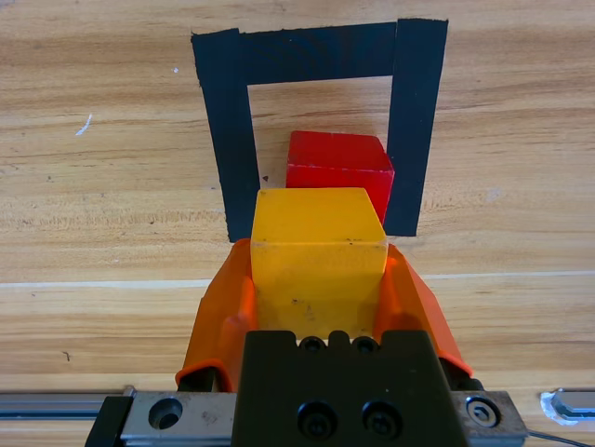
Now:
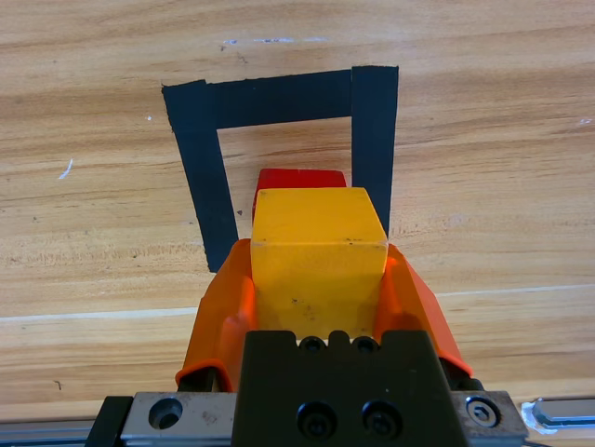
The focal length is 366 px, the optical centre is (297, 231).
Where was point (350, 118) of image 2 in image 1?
[390, 78]
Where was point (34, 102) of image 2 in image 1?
[54, 48]
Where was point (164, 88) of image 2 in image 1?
[193, 36]
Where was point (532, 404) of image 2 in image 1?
[551, 394]
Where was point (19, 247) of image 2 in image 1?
[32, 208]
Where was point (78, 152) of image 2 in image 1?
[98, 105]
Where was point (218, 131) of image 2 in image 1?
[249, 88]
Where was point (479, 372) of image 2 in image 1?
[500, 359]
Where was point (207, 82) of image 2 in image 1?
[241, 31]
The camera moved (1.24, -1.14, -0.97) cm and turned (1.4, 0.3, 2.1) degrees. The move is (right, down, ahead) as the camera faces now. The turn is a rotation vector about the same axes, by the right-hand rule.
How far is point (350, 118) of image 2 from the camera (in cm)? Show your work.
Match in image 1: (390, 78)
Lens distortion: small
With the camera's turn undone = (390, 78) rotated by (-1.4, -0.3, -2.1) degrees = (382, 85)
Shift in y = 85 - 118 = -33 px
Pixels from centre = 85 - 231 = -146 px
Depth = (focal length * move down - pixels from centre * move ahead) / shift = (366 * (-1.14) - (-146) * (-0.97)) / (-33) = (-417.24 - 141.62) / (-33) = -558.86 / (-33) = 16.9 cm
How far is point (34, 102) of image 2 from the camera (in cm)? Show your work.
Match in image 1: (54, 48)
Lens distortion: small
With the camera's turn undone = (54, 48) rotated by (-1.4, -0.3, -2.1) degrees = (48, 67)
Shift in y = 67 - 102 = -35 px
Pixels from centre = 67 - 231 = -164 px
Depth = (focal length * move down - pixels from centre * move ahead) / shift = (366 * (-1.14) - (-164) * (-0.97)) / (-35) = (-417.24 - 159.08) / (-35) = -576.32 / (-35) = 16.5 cm
